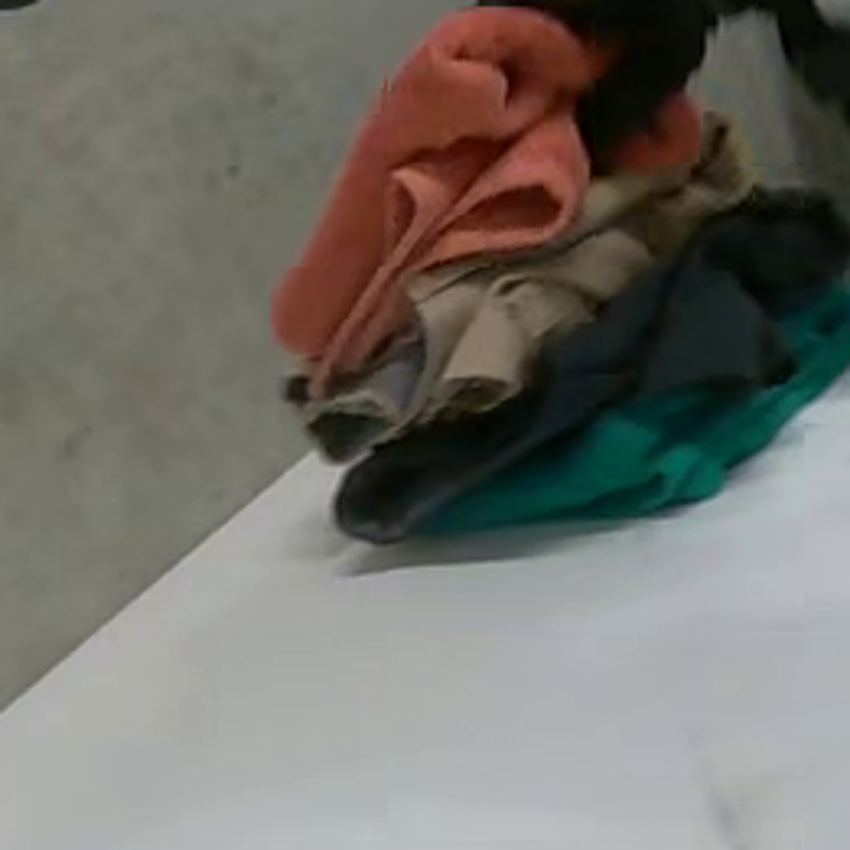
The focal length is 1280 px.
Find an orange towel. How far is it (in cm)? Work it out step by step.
Location: (464, 167)
Opposite edges: (373, 355), (547, 16)
Size in the image = √((547 − 373)² + (355 − 16)²) = 381 px
Real size ≈ 17.2 cm
Distance from the camera = focal length × real size ÷ size in the image = 1280 × 17.2 ÷ 381 = 57.8 cm
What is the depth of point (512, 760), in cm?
45.5
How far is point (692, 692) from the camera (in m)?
0.44
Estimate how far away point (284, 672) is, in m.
0.61
